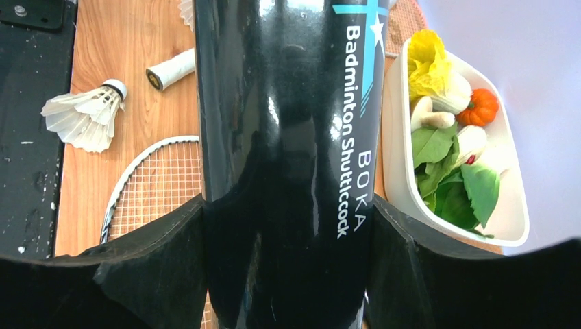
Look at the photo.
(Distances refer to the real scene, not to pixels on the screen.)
Query: Determine the distance from point (70,154) to point (522,92).
Result: ~74.8 cm
Query: How much distance separates the camera from point (232,110)?
Result: It's roughly 8.4 cm from the lens.
Query: What's the camera depth reading for point (555,314)?
Result: It's about 4.2 cm away.
Query: i need the depth for point (70,154)
Result: Maybe 31.0 cm.
Query: camera to point (326,79) distance pls
Result: Approximately 7.9 cm.
Query: Need depth of point (391,16) from the camera.
Result: It's roughly 65.9 cm from the lens.
